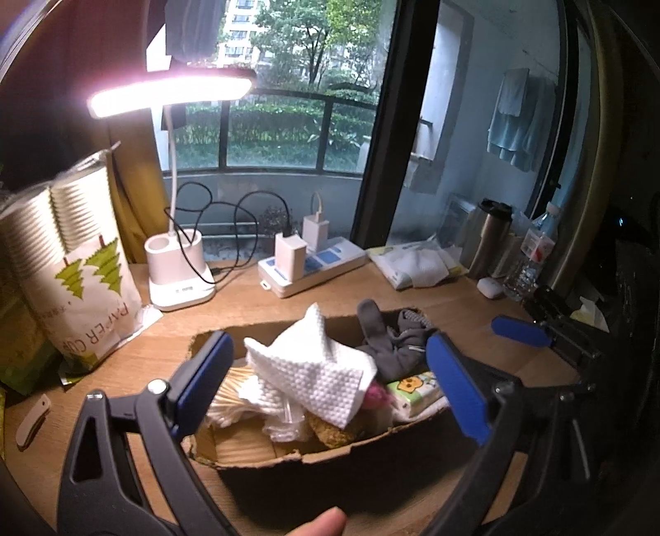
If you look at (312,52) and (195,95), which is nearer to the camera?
(195,95)

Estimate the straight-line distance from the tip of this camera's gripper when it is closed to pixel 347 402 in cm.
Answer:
8.0

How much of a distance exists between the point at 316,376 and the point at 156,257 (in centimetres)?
27.8

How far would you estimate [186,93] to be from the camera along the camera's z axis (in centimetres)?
15.3

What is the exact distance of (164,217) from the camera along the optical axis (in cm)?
31.9

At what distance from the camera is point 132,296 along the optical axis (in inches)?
9.57

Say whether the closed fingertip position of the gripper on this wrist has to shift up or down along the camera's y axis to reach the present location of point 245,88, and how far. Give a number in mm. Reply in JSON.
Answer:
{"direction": "up", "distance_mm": 203}

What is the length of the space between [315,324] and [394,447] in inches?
6.21

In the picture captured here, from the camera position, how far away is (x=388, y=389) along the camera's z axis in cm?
23.0

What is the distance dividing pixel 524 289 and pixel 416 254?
0.886 ft

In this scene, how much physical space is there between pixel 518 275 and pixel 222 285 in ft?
1.895

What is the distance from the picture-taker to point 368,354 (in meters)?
0.240

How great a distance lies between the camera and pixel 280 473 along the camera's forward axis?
0.557ft

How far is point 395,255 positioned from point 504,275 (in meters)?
0.281

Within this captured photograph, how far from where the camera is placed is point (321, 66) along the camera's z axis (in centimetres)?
40.9

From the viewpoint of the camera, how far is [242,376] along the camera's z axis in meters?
0.198

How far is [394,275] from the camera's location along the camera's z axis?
435 mm

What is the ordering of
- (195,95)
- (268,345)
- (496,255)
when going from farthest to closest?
(496,255), (268,345), (195,95)

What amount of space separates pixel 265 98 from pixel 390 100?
25.7cm

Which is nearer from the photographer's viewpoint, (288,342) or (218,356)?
(218,356)

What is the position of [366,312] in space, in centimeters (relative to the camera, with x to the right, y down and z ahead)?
(4.1, 5.0, 26.3)

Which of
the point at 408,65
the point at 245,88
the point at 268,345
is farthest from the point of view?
the point at 408,65

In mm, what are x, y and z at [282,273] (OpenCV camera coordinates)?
(-66, 12, 372)

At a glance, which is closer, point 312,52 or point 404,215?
point 312,52

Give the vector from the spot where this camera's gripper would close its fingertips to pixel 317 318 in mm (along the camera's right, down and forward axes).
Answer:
(-9, 17, 112)

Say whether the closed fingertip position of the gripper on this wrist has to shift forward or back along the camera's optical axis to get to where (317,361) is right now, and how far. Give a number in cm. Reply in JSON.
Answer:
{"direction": "forward", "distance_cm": 5.2}

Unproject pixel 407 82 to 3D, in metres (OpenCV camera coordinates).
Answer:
(0.161, -0.370, 0.391)
